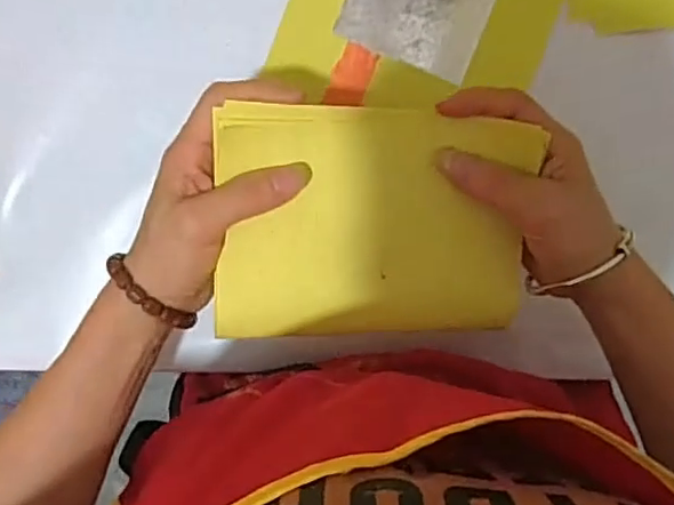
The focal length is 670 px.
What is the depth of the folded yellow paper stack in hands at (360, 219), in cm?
33.3
